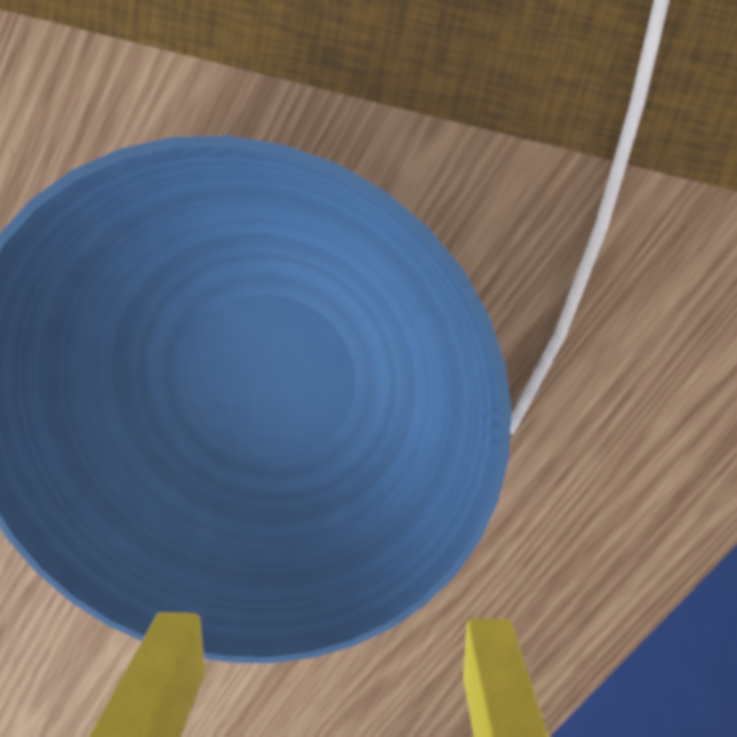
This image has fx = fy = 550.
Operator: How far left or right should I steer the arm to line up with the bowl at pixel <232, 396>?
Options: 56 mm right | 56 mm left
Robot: 56 mm left
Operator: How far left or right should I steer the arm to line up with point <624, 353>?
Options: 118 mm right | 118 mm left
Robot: 118 mm right
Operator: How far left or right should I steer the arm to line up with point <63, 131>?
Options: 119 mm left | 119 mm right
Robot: 119 mm left
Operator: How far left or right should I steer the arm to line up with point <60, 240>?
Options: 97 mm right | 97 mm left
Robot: 97 mm left
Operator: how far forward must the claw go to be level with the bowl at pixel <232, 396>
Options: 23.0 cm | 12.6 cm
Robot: 12.6 cm
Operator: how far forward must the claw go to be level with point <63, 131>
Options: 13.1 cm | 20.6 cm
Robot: 13.1 cm
